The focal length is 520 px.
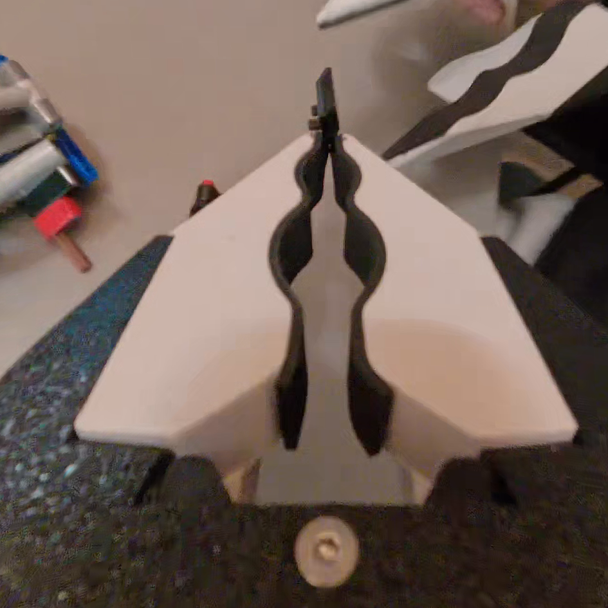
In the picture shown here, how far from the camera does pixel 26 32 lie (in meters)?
0.200

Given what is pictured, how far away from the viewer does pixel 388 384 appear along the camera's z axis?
2.89 inches

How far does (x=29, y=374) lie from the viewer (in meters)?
0.077

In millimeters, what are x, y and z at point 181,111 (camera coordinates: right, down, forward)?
(-52, -83, 212)

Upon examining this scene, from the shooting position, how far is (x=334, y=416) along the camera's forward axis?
0.203 metres

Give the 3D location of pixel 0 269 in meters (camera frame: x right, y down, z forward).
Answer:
(-0.101, -0.014, 0.180)

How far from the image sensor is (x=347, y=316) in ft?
0.699

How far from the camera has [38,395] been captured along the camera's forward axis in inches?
2.93

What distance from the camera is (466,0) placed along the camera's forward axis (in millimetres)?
210

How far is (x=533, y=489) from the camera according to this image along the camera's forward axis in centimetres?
6.3

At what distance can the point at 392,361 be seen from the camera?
2.99 inches
